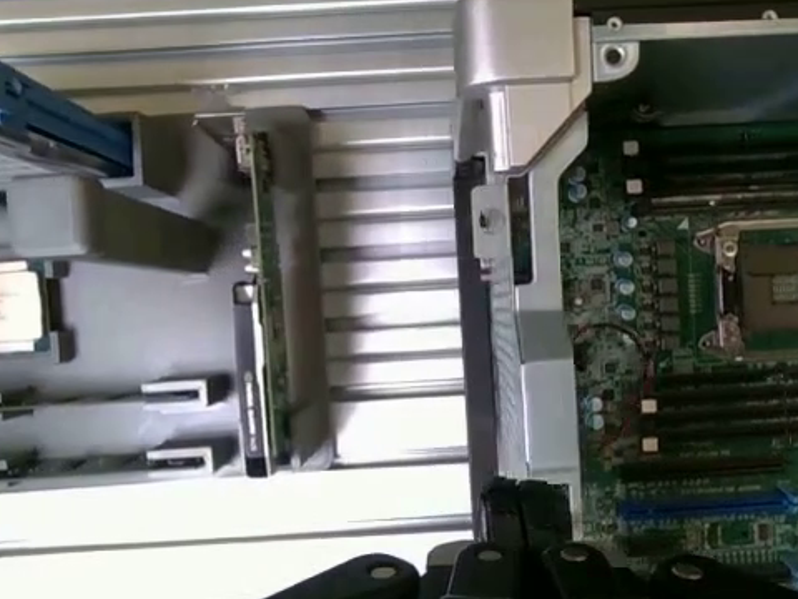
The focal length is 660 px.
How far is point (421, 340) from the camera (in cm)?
36.7
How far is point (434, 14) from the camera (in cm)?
36.3
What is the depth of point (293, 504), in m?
0.369
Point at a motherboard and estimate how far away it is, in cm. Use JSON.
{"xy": [773, 278], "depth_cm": 35.5}
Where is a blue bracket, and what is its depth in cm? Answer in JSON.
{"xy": [24, 107], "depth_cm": 24.5}
